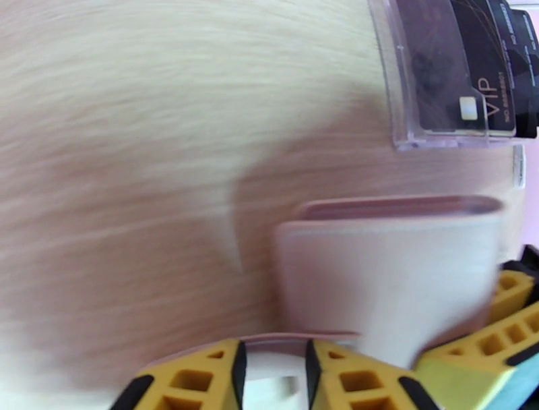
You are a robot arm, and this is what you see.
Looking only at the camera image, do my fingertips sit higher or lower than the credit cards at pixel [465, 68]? lower
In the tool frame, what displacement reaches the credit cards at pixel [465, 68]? 9.1 cm right, 10.0 cm up and 5.7 cm forward
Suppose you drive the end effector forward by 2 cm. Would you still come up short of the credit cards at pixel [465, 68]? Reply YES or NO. YES
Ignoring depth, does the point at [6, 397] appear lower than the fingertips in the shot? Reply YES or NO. YES
